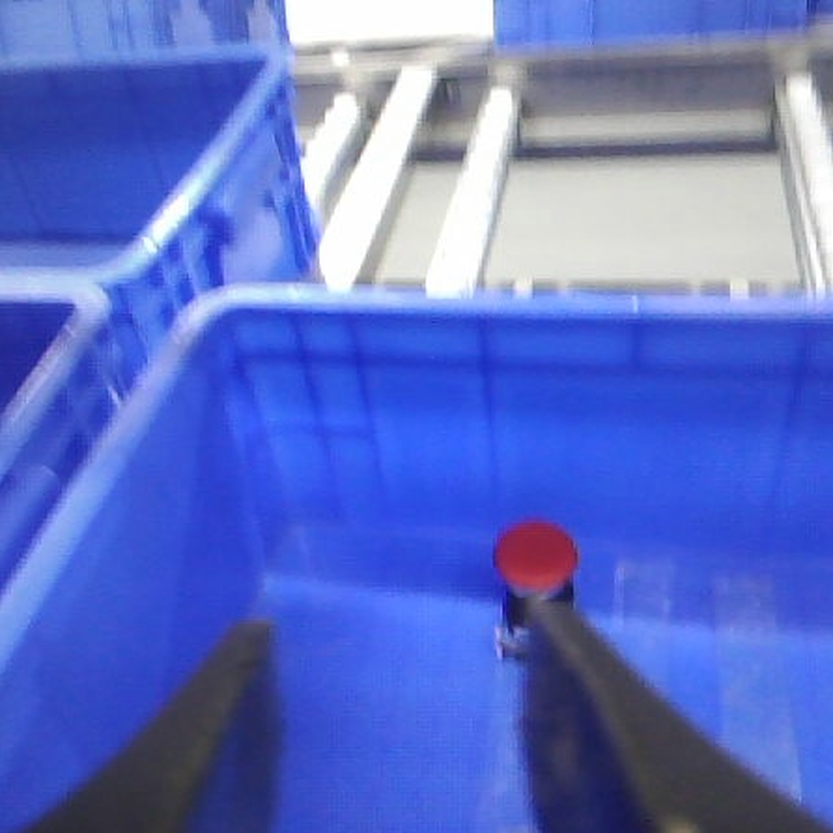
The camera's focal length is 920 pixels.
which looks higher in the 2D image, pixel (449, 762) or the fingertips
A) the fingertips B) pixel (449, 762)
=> A
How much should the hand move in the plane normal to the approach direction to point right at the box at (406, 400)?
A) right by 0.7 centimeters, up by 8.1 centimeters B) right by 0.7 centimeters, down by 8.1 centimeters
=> B
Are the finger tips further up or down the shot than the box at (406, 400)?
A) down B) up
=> A
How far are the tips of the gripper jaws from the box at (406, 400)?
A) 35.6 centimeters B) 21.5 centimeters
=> A
